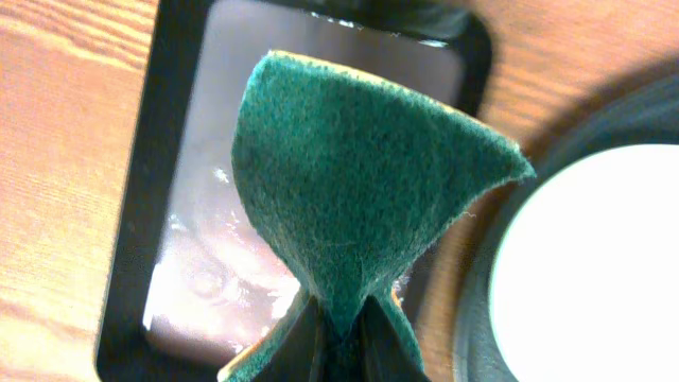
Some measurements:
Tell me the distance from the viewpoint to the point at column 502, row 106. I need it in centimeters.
22.9 centimeters.
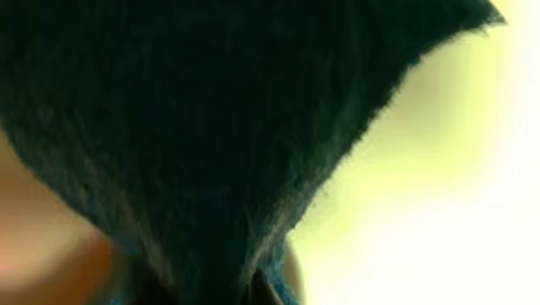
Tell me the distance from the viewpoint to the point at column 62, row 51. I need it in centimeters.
8.6 centimeters.
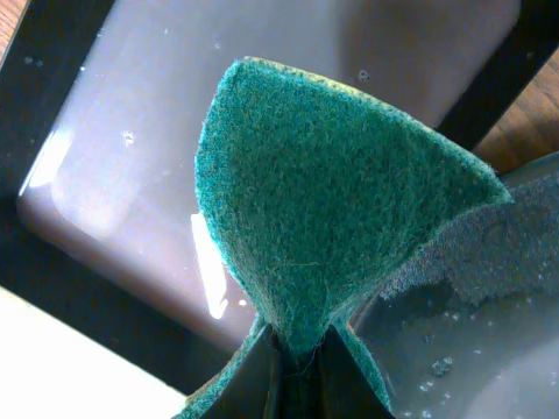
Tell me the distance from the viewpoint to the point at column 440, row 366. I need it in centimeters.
22.6 centimeters.
